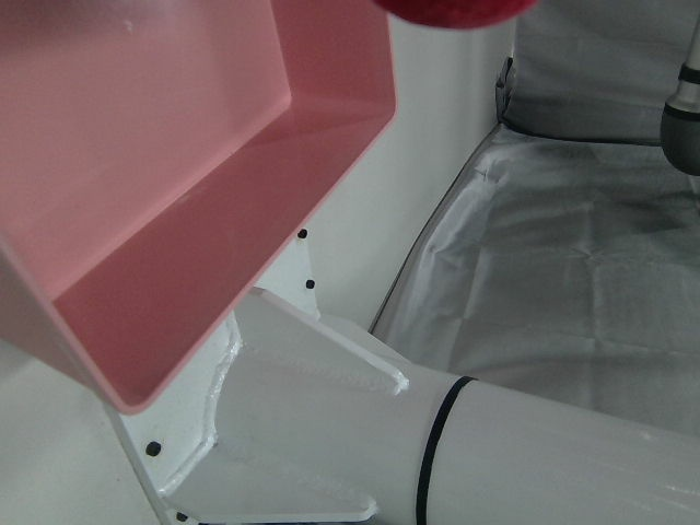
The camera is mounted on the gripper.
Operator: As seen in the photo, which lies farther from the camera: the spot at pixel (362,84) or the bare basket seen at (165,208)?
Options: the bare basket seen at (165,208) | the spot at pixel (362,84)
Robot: the spot at pixel (362,84)
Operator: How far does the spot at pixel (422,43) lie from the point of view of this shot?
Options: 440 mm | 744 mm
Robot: 744 mm
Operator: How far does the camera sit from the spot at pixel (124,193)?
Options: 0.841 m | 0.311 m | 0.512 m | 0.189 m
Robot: 0.311 m
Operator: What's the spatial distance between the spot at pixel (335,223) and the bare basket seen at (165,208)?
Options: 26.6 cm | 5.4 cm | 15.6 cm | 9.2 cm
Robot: 26.6 cm
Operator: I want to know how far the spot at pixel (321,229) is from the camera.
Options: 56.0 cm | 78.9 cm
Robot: 56.0 cm
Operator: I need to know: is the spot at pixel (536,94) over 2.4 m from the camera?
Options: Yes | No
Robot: No
